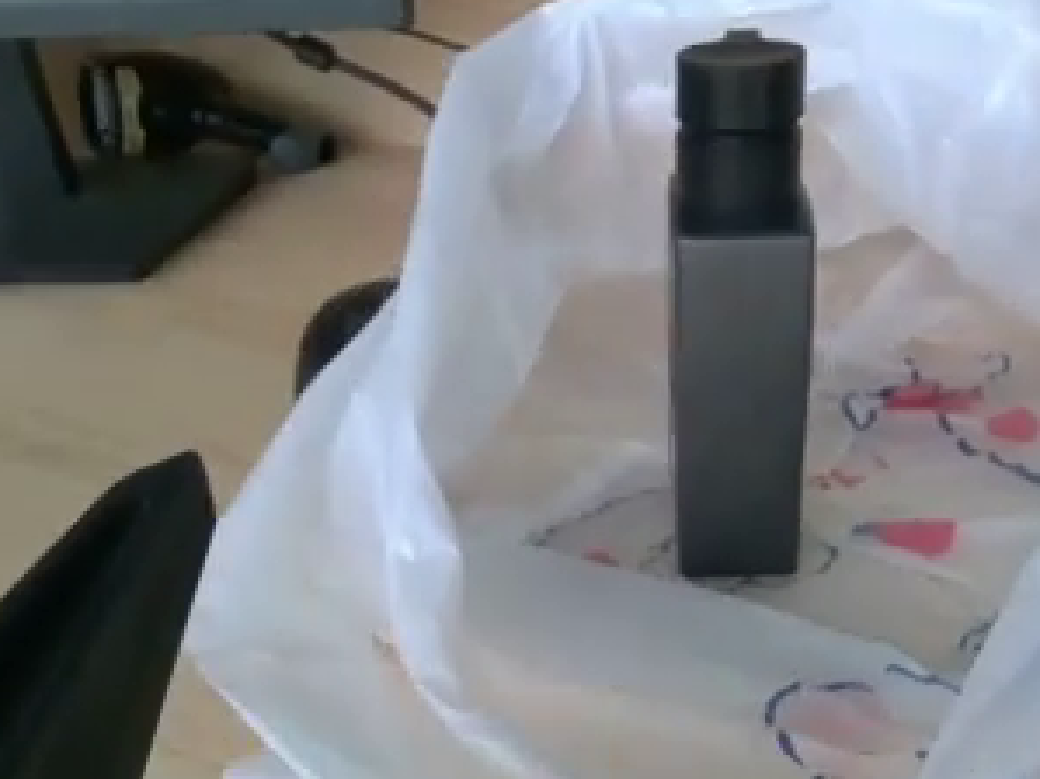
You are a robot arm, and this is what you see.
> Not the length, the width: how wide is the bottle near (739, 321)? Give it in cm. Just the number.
3.4
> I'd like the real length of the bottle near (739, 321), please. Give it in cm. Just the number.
14.2
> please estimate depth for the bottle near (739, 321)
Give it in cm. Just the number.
28.0
